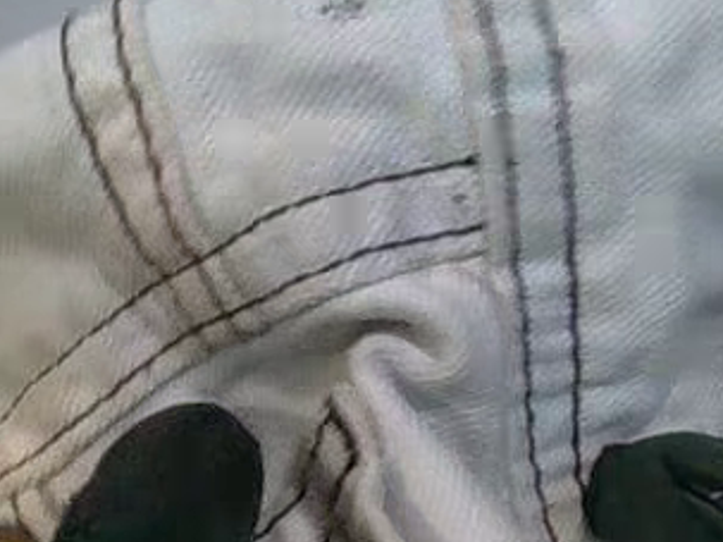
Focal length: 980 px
Tell me how far into the scene the point at (705,423) sits, measured from the camera. Report lengths in centimetres.
Answer:
11.1 centimeters
Judge whether the point at (390,294) lies more than 6 centimeters away from the camera. Reply YES or NO.
Answer:
YES
How far off is the point at (514,20) from whoever took this picture in centimetres?
Answer:
10.4 centimeters
Depth reading at the point at (108,142) in centimetres?
Answer:
10.6 centimeters
Range to the point at (106,249) in centimetres?
Answer:
10.8 centimeters
Tell me how far into the scene the point at (10,328) sits, measured from the camera. Report lengths in centimetres.
Answer:
11.0 centimeters
